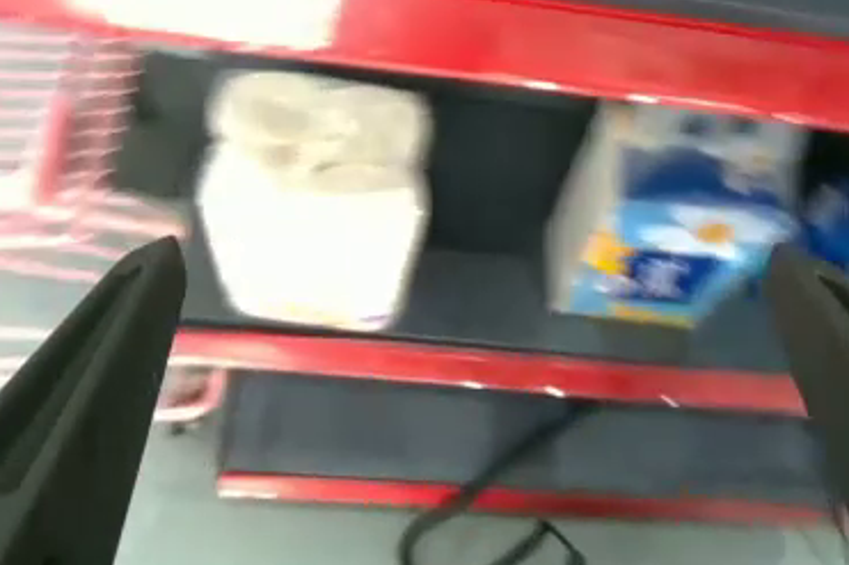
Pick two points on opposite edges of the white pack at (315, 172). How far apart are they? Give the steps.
True span: about 21.2 cm
Edges: (295, 321), (329, 79)
Apparent span = sqrt((329 - 295)^2 + (321 - 79)^2) = 244 px
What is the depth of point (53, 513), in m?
0.080
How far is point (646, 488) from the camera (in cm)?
112.6
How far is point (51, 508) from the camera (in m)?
0.080
